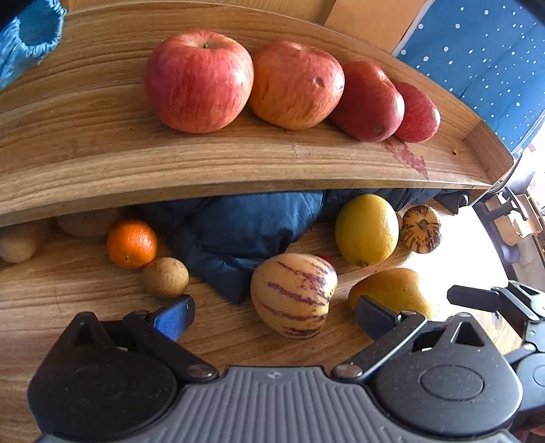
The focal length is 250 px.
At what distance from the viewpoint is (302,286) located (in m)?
0.131

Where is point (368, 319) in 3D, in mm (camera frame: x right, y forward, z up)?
(48, 119, -43)

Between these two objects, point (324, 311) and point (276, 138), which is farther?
point (276, 138)

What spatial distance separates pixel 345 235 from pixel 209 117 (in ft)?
0.417

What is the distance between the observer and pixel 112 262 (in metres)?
0.143

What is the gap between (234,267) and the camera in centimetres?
16.0

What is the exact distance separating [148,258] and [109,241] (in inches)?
1.06

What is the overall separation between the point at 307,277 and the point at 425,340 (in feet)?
0.233

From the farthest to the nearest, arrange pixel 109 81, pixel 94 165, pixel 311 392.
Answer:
pixel 109 81, pixel 94 165, pixel 311 392

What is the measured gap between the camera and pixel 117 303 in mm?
132

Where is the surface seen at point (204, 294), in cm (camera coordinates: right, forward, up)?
(-4.5, 15.7, -3.8)

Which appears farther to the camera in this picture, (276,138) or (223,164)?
(276,138)

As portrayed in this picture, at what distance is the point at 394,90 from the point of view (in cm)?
15.6

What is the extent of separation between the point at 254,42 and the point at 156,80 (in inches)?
3.68

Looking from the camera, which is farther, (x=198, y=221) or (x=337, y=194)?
(x=337, y=194)

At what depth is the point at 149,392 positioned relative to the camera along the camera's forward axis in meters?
0.046

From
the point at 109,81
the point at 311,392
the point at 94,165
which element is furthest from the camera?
the point at 109,81

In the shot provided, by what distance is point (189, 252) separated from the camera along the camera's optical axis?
0.152 m

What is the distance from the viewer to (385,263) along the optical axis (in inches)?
8.81

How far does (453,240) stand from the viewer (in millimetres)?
291

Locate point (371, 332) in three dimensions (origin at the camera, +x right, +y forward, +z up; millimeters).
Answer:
(48, 113, -48)

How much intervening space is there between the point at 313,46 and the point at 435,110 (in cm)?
13.3

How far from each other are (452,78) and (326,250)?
29.4 centimetres
